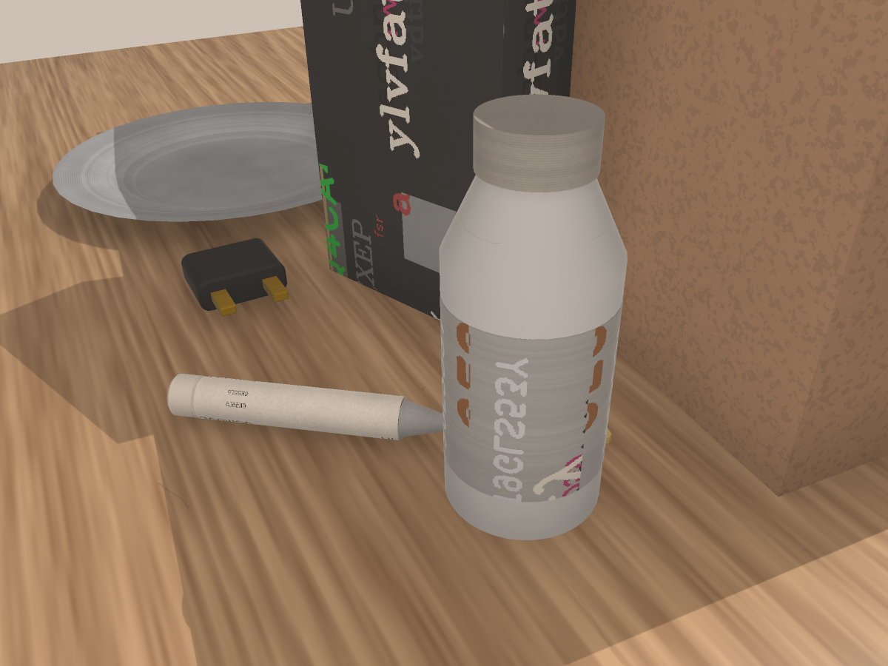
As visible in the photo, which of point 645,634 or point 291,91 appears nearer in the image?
point 645,634

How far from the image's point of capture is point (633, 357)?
0.292 metres

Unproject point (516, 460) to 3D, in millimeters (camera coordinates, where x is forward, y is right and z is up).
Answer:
(208, 19, -34)

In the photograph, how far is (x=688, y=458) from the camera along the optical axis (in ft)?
0.823

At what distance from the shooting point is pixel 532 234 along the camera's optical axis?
0.586 ft

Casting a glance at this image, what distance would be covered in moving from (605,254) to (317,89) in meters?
0.173

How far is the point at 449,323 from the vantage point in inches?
7.85

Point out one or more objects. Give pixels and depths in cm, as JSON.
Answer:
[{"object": "marker", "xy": [300, 407], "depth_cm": 25.7}, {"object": "charger", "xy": [234, 275], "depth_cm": 32.9}]

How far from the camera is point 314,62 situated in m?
0.306

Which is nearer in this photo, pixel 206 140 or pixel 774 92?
pixel 774 92

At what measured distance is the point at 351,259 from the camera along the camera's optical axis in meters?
0.345

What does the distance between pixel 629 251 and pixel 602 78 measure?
0.060 m

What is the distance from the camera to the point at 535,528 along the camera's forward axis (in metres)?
0.221

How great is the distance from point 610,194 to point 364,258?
0.364ft

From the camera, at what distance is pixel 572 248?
180 mm

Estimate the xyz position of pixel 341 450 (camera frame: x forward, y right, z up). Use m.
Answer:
(0.257, -0.033, -0.038)

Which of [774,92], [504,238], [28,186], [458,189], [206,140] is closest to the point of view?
[504,238]

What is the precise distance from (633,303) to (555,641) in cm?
13.0
